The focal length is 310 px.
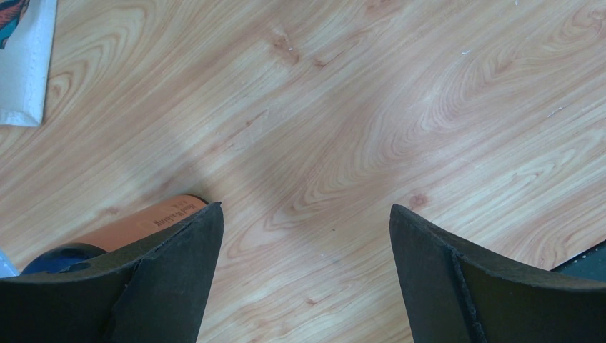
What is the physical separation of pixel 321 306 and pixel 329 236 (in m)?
0.067

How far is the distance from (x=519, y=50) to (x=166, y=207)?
0.300 meters

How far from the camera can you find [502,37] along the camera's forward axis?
0.244 metres

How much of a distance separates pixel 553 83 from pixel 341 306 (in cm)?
25.8

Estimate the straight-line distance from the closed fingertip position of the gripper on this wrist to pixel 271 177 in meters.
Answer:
0.122

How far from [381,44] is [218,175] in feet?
0.574

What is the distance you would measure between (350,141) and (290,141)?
0.051 meters

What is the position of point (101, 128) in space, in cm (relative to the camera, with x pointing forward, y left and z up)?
(26.9, 18.2, 4.1)

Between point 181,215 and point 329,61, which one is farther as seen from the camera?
point 329,61

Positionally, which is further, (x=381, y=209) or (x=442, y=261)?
(x=381, y=209)

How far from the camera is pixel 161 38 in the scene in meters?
0.257

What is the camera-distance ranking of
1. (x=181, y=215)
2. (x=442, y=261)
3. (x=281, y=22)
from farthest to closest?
1. (x=281, y=22)
2. (x=181, y=215)
3. (x=442, y=261)

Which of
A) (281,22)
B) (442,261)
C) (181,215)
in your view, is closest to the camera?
(442,261)

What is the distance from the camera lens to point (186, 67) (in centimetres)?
25.9

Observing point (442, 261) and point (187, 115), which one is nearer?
point (442, 261)

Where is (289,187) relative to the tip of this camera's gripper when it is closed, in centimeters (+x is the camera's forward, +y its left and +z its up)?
(11.8, 1.5, 0.6)

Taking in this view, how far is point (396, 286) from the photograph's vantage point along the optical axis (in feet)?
0.900

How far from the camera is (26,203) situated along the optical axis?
28.1 centimetres

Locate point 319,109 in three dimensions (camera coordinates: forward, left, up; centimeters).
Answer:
(25.8, -0.9, 5.4)

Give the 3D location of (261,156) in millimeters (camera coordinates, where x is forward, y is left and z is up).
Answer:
(265, 41, 15)

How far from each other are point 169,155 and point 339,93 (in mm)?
156

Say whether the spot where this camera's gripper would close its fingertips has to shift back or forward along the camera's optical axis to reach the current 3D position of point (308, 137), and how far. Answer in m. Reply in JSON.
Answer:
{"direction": "forward", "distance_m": 0.112}

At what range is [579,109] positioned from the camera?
248 millimetres

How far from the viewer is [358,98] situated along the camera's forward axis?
0.255 meters

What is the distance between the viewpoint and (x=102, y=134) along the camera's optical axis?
0.269m

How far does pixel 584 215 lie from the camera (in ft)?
0.847

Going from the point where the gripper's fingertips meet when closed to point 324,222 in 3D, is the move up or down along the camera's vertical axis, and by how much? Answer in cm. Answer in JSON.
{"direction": "down", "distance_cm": 2.5}
